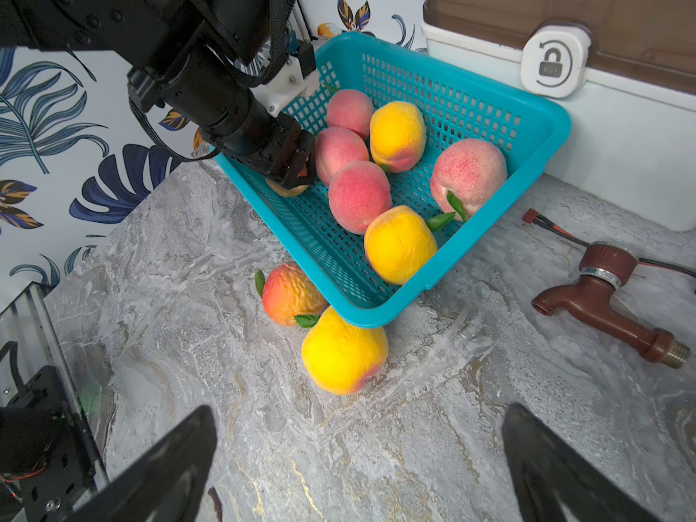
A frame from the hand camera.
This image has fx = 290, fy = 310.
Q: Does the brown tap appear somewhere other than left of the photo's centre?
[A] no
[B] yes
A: B
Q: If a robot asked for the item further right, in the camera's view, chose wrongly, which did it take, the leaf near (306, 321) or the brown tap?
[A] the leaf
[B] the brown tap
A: A
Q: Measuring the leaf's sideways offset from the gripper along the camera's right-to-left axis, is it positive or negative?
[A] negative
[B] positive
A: B
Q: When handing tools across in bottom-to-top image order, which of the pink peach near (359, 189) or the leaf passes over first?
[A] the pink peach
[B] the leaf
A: B
